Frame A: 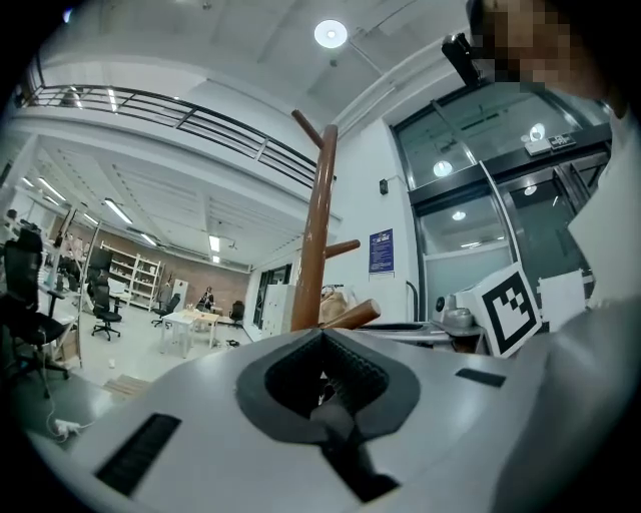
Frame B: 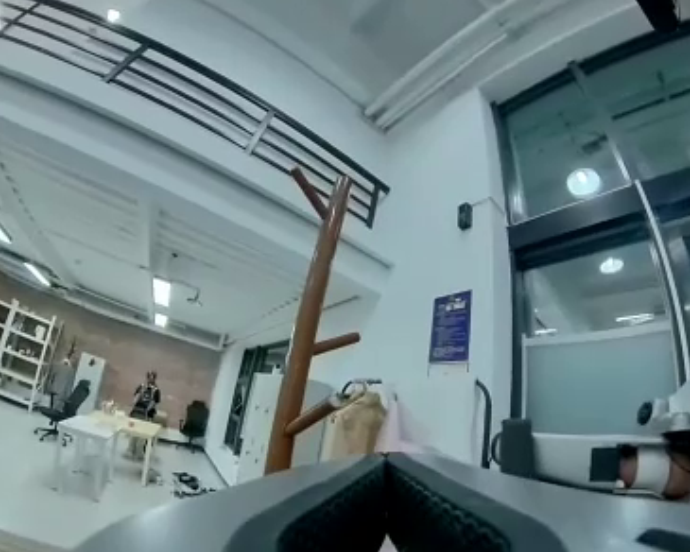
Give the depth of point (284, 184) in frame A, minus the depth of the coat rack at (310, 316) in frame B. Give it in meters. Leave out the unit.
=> 1.41
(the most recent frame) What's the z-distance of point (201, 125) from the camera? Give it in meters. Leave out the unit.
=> 2.14
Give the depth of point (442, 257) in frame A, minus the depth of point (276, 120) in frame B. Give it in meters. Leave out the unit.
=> -1.26
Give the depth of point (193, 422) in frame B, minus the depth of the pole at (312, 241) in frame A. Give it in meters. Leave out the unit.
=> 5.81
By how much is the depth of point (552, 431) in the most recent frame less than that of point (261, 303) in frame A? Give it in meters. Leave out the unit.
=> 4.45
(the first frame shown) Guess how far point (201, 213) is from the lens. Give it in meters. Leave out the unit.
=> 2.17
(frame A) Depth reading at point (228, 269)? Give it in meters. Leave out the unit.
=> 5.90
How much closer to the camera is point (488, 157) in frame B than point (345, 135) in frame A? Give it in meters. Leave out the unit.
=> 0.68
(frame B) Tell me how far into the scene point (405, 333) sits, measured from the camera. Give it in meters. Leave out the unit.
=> 2.01
